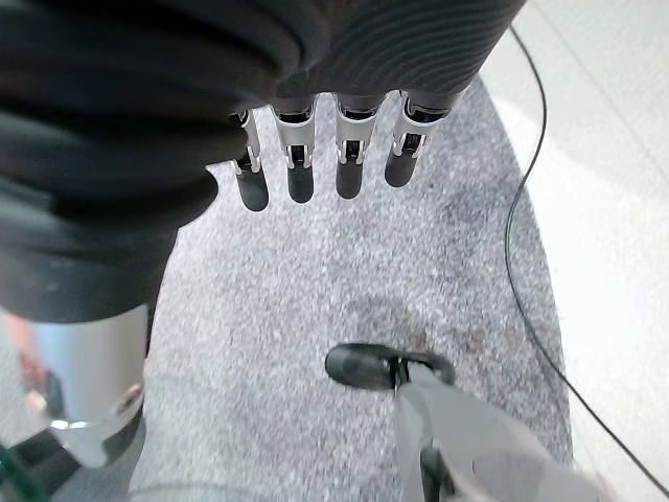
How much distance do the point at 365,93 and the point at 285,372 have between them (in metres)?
0.516

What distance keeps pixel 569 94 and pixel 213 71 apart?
0.776m

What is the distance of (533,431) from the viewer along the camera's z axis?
50.1cm

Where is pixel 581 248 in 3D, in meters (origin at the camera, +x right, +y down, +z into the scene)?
(0.420, -0.035, 0.537)

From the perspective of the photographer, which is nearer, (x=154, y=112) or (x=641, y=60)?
(x=154, y=112)

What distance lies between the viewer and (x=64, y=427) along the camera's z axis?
68mm

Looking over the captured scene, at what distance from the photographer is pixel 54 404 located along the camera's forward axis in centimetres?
6.2

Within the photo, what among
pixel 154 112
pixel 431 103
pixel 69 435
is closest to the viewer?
pixel 154 112

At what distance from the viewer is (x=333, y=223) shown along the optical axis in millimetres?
594

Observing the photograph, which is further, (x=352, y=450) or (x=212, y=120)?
(x=352, y=450)

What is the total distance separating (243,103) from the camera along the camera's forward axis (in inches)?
2.43

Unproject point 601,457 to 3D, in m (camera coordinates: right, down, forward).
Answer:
(0.410, 0.274, 0.483)

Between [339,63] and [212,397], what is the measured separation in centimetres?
58.2

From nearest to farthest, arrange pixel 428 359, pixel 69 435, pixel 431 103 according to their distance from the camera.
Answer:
pixel 69 435
pixel 431 103
pixel 428 359

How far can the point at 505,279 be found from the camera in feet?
1.770

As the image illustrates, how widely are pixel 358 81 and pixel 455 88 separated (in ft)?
0.099

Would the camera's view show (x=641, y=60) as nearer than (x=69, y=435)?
No

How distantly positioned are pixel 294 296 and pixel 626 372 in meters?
0.517

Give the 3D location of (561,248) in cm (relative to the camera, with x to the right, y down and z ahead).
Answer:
(39.1, -3.5, 54.0)

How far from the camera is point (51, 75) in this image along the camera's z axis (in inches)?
1.48

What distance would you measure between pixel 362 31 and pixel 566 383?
1.966 feet

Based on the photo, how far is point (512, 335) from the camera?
51.9 cm

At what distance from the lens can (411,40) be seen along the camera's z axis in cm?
7.2
